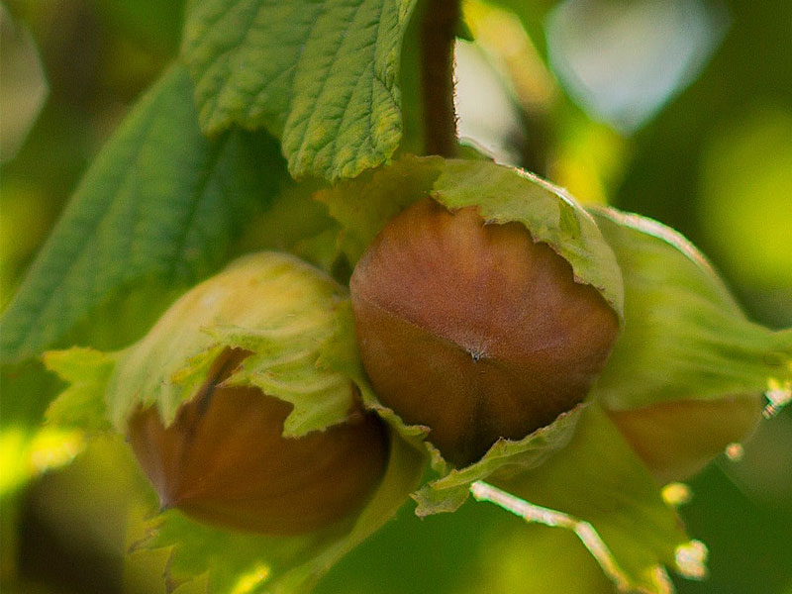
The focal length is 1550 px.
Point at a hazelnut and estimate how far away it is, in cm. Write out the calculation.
Pixel: (475, 328)
Edges: (362, 256), (584, 397)
Size in pixels = √((584 - 362)² + (397 - 256)²) = 263 px
Actual size ≈ 1.7 cm
Depth = focal length × actual size / size in pixels = 1550 × 1.7 / 263 = 10.0 cm
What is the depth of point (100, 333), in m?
0.134
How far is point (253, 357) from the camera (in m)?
0.102
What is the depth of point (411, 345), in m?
0.100
